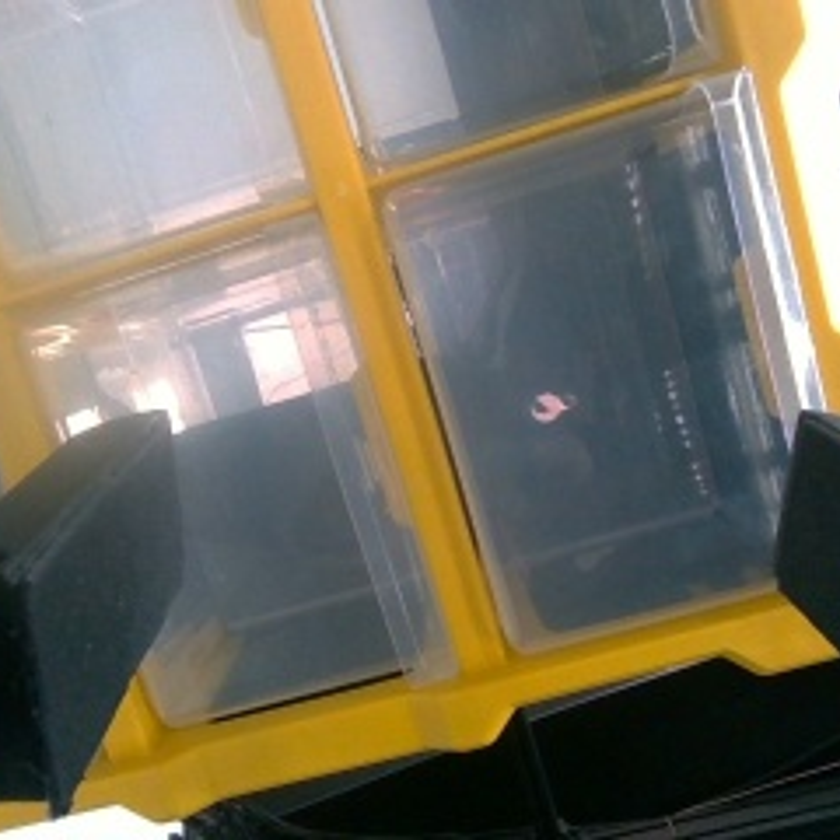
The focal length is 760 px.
**Question:** 20 cm: is the organizer near (593, 253) wider than that? Format: JSON
**Answer:** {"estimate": false}

**Question:** How far back from the lens is the organizer near (593, 253)? (in centimeters) Format: JSON
**Answer:** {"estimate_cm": 17.3}

